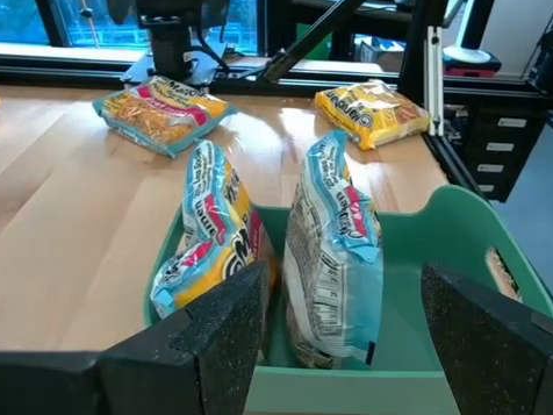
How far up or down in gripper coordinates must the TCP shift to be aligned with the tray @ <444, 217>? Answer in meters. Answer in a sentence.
Shift 0.046 m down.
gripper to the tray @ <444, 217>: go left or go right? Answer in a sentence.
For the tray @ <444, 217>, it's right.
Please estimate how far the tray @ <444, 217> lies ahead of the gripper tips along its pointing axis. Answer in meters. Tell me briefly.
About 0.165 m.
